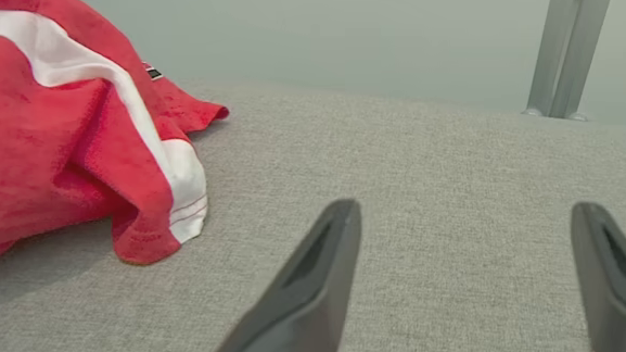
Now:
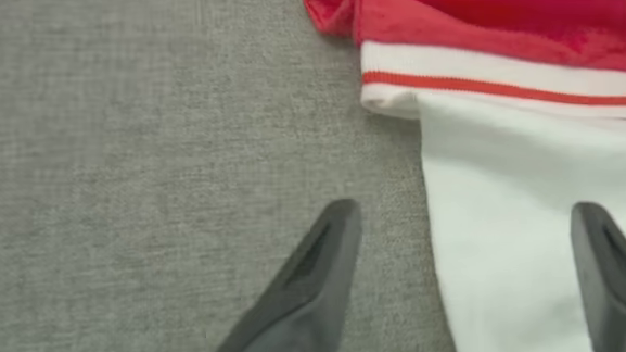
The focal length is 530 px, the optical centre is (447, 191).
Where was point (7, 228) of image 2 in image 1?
out of view
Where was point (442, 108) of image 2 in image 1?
out of view
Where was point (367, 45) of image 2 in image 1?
out of view
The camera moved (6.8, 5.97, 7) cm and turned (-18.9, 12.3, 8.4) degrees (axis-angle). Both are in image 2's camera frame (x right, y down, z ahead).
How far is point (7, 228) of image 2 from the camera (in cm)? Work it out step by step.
In image 1: out of view, so can't triangulate
Depth by eye ≈ 11.4 cm
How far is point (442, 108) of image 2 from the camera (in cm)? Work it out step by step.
In image 1: out of view, so can't triangulate
Depth by eye ≈ 13.9 cm
